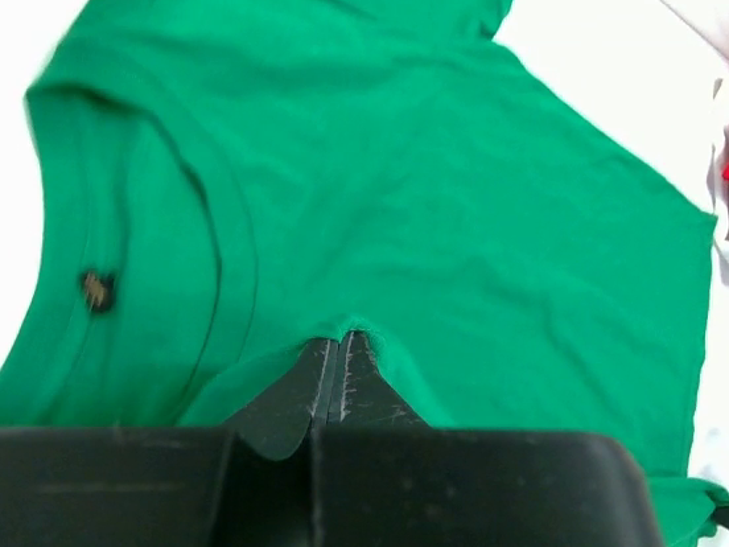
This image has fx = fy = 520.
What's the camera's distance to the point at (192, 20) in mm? around 240 mm
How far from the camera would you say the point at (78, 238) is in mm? around 210 mm
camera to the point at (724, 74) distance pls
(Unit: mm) around 607 mm
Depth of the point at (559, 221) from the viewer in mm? around 405 mm
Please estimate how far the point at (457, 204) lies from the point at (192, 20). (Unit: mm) around 187 mm
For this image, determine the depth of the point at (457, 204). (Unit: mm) around 339 mm
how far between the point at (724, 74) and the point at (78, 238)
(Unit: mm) around 702 mm
